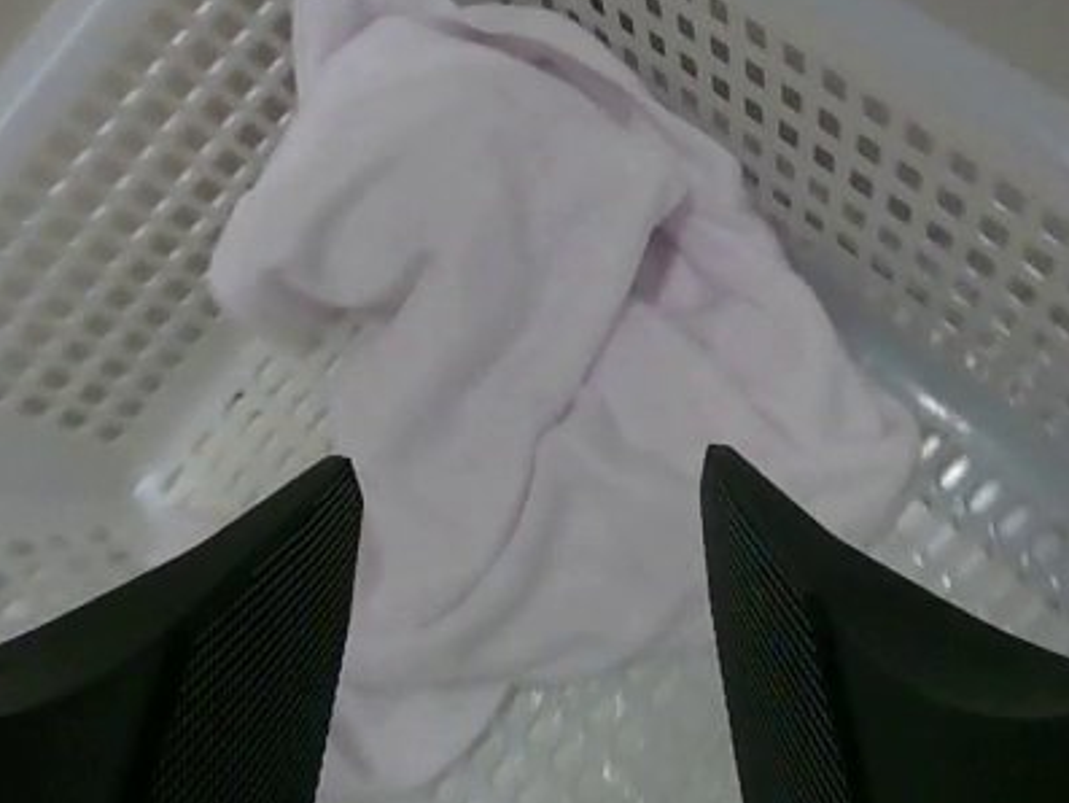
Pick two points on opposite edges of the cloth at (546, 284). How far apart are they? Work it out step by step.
Actual span ≈ 18.1 cm
Edge pixels: (482, 6), (633, 657)
Span in pixels = √((633 - 482)² + (657 - 6)²) = 668 px
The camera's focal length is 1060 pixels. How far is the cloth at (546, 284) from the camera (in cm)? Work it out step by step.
Depth = focal length · actual span / span in pixels = 1060 · 18.1 / 668 = 28.7 cm
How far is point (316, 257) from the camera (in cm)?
30.5
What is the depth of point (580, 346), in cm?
30.4
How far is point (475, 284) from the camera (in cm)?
31.6
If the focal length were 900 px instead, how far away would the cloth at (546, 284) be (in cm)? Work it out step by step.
Depth = focal length · actual span / span in pixels = 900 · 18.1 / 668 = 24.4 cm
